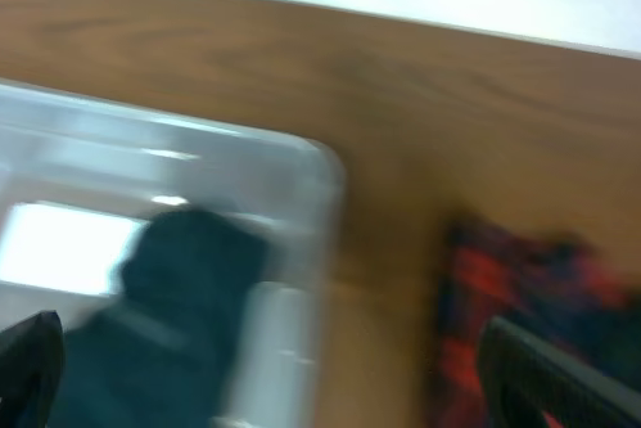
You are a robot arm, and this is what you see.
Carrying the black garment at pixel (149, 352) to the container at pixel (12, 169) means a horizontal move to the left in the frame.
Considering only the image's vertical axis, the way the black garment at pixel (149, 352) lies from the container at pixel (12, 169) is down.
